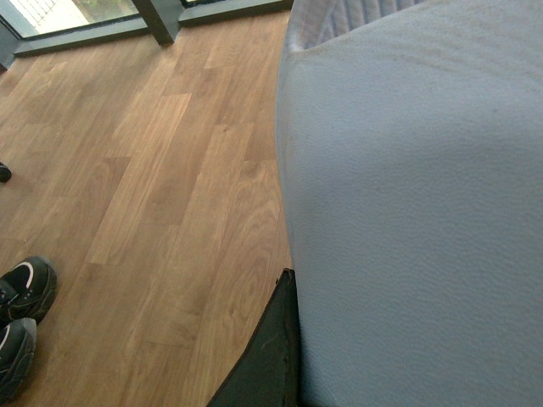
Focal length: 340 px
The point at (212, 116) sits 859 millimetres from the camera.
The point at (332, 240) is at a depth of 71 millimetres.
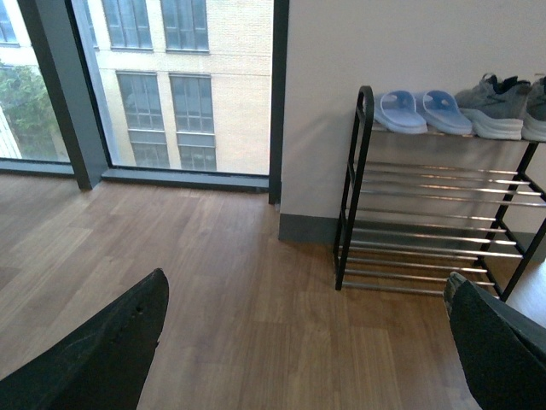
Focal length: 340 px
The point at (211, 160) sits 1474 millimetres from the camera.
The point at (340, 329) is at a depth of 882 millimetres.
